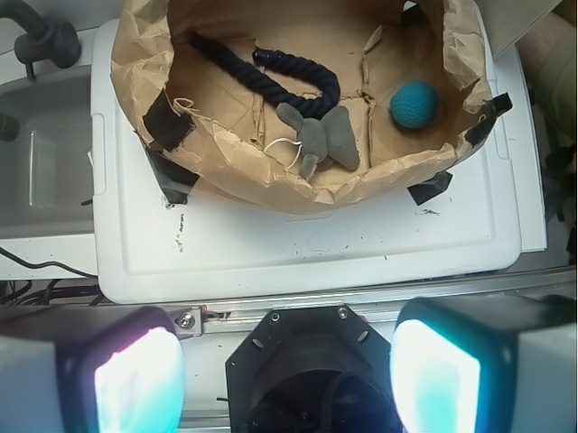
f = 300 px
camera depth of the point at (355,320):
25.7 cm
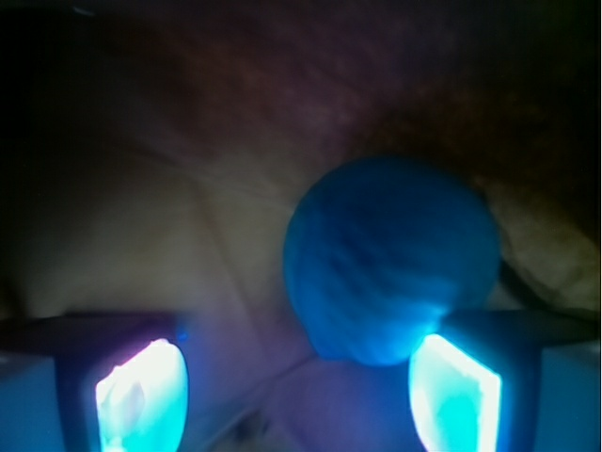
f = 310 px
camera depth of the point at (212,146):
8.2 cm
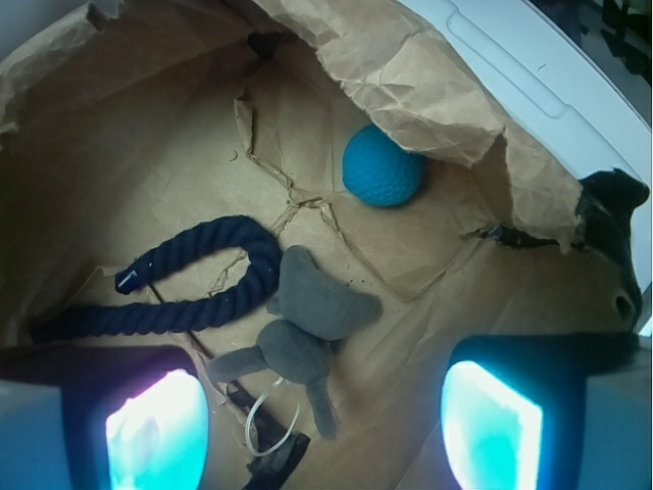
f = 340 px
camera depth of the point at (284,245):
18.7 cm
